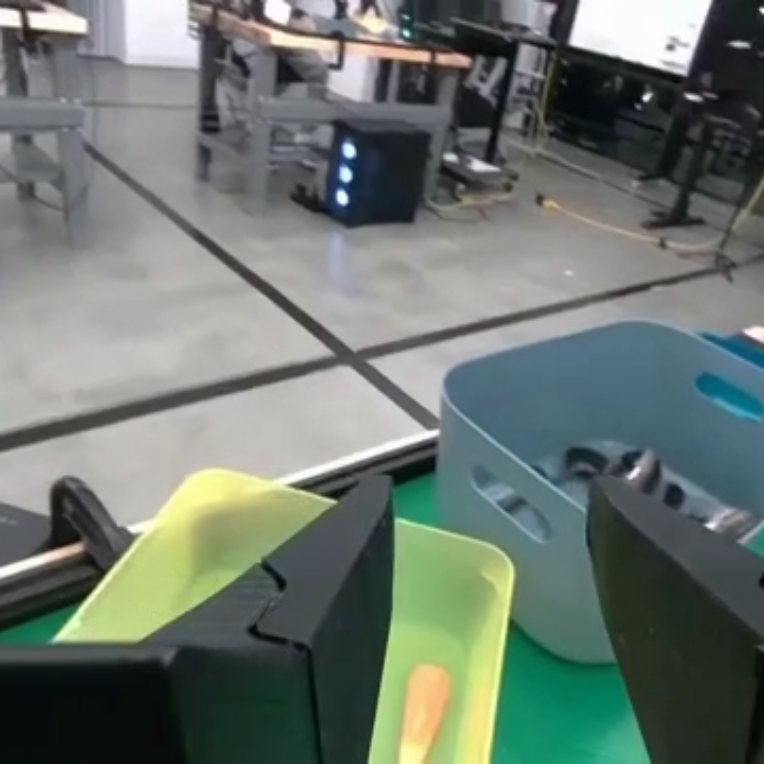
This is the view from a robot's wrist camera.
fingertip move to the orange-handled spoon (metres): 0.011 to the left, then 0.214 down, then 0.193 forward
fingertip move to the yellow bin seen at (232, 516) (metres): 0.125 to the left, then 0.149 down, then 0.249 forward
